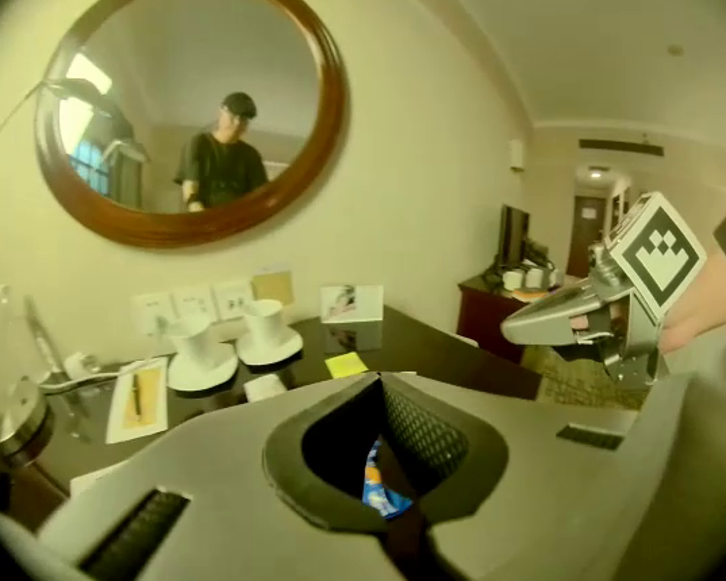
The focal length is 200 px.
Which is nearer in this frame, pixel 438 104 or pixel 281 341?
pixel 281 341

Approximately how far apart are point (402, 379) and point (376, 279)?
2.068ft

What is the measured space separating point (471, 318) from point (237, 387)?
1.160 m

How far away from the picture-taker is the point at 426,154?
2.377ft

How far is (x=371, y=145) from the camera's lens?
56.5 cm

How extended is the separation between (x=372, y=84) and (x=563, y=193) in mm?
3614

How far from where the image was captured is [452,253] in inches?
40.22

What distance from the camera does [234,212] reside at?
0.392 meters

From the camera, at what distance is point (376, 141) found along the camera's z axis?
57.0 centimetres

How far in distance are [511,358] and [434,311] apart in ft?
1.728

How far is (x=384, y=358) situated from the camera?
435mm

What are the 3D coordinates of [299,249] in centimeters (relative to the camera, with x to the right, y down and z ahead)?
(-17.2, -10.9, 53.3)

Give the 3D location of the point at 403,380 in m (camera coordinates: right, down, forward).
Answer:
(0.021, 0.048, 0.103)

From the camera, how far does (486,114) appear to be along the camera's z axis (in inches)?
38.73

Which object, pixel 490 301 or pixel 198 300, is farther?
pixel 490 301

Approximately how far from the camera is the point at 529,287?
3.053 feet

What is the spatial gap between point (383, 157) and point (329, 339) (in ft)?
1.982

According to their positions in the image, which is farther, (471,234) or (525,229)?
(525,229)

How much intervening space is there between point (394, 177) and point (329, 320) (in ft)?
1.766

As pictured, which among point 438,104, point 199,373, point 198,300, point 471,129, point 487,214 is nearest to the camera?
point 199,373

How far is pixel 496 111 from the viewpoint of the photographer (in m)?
1.090

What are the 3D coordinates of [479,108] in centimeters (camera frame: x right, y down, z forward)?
(76.6, -120.3, 91.8)

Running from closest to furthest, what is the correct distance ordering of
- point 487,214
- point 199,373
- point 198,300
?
point 199,373, point 198,300, point 487,214
